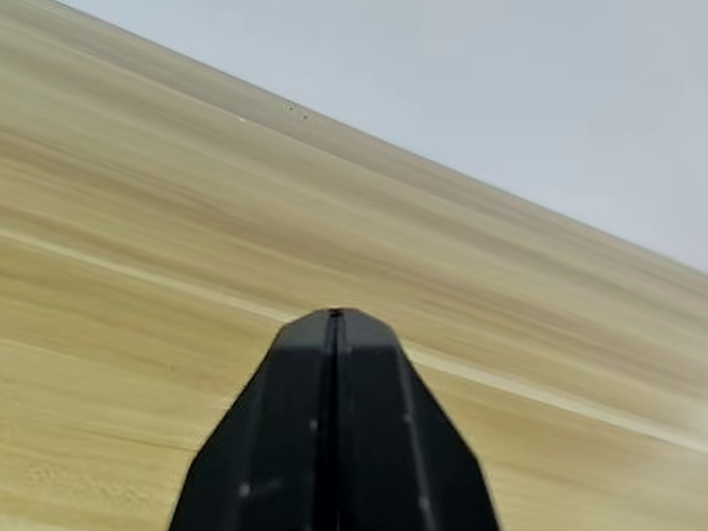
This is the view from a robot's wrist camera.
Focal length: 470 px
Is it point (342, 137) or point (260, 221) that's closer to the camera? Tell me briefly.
Should be point (260, 221).

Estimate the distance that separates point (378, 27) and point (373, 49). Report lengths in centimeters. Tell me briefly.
Just about 2.3 centimetres.

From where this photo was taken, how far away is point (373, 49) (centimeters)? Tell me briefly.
Roughly 54.3 centimetres from the viewpoint.

